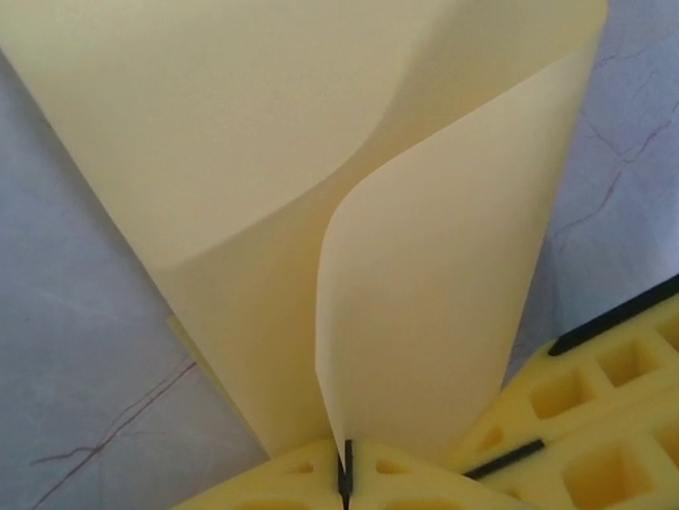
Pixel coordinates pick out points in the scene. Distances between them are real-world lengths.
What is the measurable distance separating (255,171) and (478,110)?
0.048 metres

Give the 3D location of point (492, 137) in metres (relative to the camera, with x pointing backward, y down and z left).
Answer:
(-0.103, -0.023, -0.030)

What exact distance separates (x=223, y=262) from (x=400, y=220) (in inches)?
1.32

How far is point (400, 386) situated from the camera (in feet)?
0.313

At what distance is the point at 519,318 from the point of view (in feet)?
0.371

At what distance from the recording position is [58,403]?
68mm

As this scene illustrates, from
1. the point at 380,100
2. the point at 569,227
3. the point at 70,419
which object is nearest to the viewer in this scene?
the point at 70,419

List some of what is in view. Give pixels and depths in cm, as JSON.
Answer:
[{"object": "sheet", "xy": [323, 154], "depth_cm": 8.4}]

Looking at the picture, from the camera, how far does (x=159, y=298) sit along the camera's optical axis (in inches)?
2.92

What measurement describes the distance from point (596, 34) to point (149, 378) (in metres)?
0.118

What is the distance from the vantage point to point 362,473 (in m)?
0.074

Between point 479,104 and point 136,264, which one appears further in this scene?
point 479,104

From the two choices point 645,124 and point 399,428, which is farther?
point 645,124

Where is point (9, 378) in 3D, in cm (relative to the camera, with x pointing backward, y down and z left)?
(-6.5, 1.6, 4.2)

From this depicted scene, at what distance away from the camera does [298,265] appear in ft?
0.275

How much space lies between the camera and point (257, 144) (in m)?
0.079

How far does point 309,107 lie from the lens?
0.271ft

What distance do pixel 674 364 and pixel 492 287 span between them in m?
0.036
